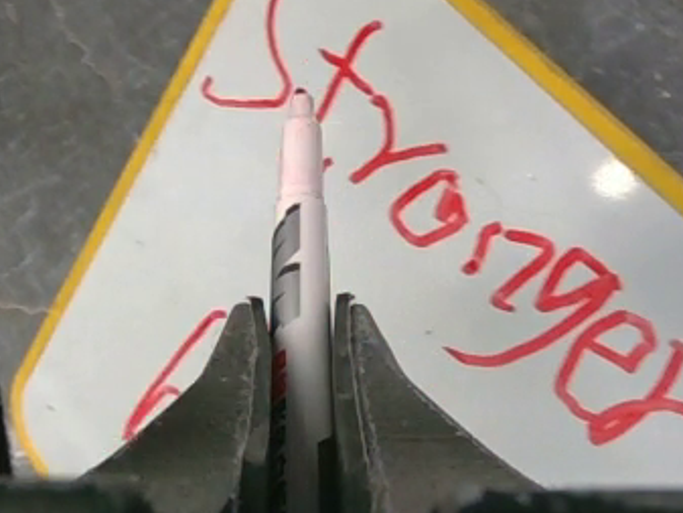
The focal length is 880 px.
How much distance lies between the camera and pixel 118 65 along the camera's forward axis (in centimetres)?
47.9

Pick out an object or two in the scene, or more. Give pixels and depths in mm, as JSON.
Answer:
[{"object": "white marker", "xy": [298, 242], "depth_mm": 148}]

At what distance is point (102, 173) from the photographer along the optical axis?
0.46 m

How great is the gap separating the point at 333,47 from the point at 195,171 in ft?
0.23

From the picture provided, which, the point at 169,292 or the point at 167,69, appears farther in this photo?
the point at 167,69

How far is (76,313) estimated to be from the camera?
351 millimetres

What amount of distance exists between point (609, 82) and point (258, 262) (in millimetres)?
239

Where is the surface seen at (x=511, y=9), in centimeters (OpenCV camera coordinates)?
(9.0, -13.1, 46.1)

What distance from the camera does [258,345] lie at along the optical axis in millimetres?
116

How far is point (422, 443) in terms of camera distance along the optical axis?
86 mm

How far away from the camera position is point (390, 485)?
0.241 ft

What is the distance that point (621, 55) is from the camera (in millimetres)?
444

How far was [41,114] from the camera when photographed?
475mm

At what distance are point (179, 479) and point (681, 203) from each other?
167mm

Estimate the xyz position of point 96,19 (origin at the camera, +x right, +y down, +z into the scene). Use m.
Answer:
(-0.140, -0.135, 0.491)

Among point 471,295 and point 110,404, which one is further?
point 110,404

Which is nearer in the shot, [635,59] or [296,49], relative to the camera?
[296,49]

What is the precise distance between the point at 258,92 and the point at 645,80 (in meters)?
0.24
